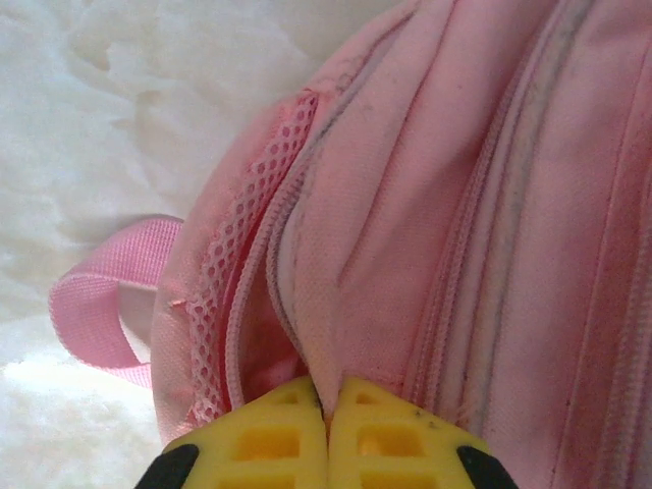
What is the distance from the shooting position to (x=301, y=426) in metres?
0.069

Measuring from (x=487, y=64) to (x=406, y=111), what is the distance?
0.112 ft

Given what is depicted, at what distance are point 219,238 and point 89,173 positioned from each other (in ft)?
0.266

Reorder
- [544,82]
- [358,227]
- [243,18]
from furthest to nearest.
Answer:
[243,18] → [544,82] → [358,227]

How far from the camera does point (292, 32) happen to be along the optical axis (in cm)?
14.1

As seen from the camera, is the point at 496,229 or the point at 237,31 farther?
the point at 237,31

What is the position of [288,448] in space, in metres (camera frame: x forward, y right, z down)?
(0.069, -0.006, 0.035)

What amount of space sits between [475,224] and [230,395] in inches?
3.01

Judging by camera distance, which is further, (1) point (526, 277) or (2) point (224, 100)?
(2) point (224, 100)

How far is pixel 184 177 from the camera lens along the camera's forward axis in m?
0.146

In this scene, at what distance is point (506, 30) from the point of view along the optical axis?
0.381 ft

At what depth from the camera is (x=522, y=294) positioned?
0.107m

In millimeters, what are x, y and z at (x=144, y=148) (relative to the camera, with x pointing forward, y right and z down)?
(142, -65, -36)

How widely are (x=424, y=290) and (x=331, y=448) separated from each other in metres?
0.055

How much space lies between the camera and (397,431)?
6.9cm

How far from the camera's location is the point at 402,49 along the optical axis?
4.03 inches

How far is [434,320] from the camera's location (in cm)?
10.7

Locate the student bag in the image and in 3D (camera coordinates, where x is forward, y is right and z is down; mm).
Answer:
[428,204], at (107, 27, -12)
